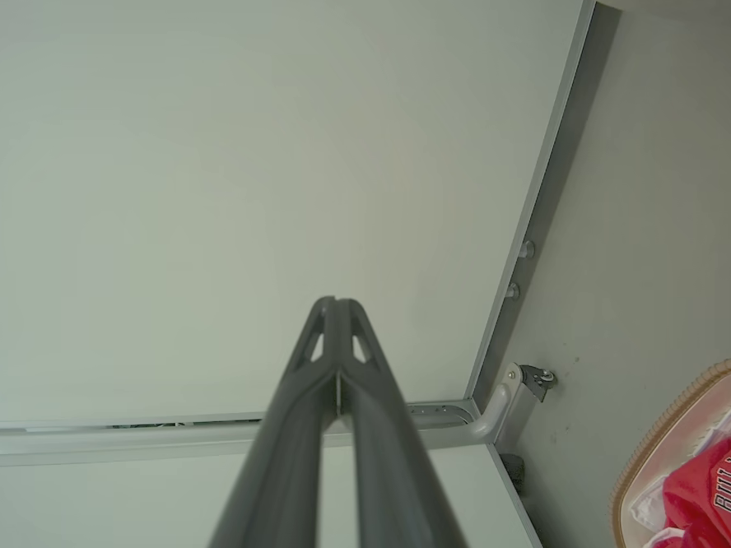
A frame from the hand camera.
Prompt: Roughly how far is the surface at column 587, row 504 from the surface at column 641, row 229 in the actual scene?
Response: 467 mm

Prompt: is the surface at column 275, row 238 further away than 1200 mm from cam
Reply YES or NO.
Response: NO

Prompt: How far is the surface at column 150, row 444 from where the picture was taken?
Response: 778 mm

